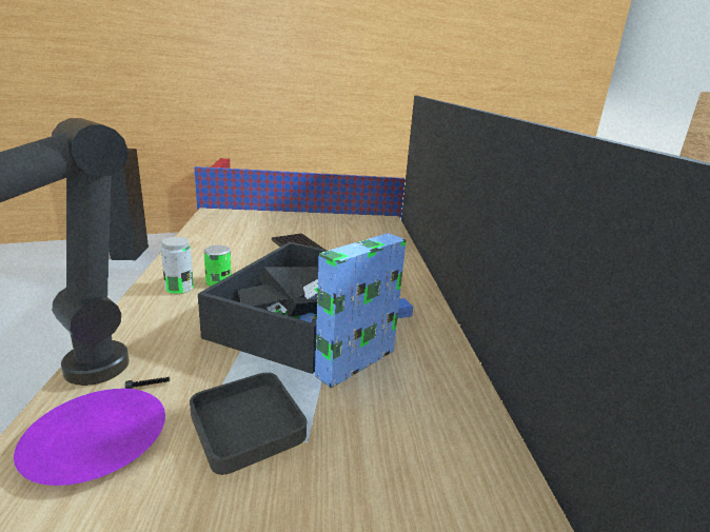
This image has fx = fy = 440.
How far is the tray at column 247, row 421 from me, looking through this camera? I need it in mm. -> 830
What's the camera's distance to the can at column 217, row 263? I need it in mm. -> 1291
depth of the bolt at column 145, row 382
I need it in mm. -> 907
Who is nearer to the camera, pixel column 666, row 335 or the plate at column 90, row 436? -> pixel column 666, row 335
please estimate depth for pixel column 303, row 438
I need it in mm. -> 795
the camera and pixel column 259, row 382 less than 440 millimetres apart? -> no
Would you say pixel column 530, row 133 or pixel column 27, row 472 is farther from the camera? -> pixel column 530, row 133
